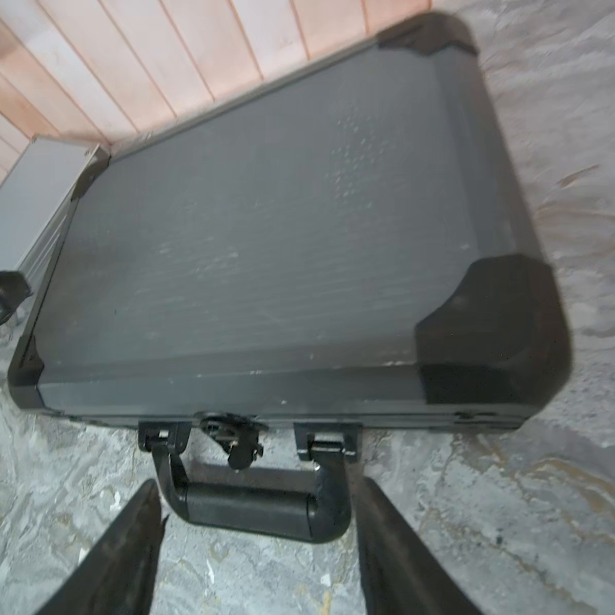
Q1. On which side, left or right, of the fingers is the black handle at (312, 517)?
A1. Right, no doubt.

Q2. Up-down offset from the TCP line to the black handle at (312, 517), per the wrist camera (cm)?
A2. About 10.9 cm down.

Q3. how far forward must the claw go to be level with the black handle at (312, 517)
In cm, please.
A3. About 6.7 cm, forward only.

